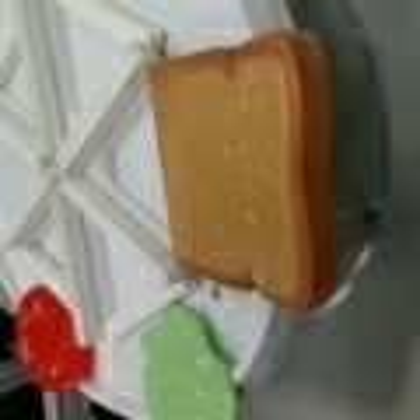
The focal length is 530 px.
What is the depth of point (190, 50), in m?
0.200
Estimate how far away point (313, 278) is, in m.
0.156
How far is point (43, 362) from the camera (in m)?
0.325
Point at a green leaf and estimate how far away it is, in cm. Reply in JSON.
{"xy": [187, 369], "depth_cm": 23.9}
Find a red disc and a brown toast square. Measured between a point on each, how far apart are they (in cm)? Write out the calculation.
Red disc: at (47, 337), depth ≈ 32.4 cm
Brown toast square: at (246, 166), depth ≈ 16.7 cm
Difference across the image ≈ 14.4 cm
Depth difference = 32.4 - 16.7 = 15.7 cm
Total distance = sqrt(difference across the image^2 + depth difference^2) = sqrt(14.4^2 + 15.7^2) = 21.3 cm
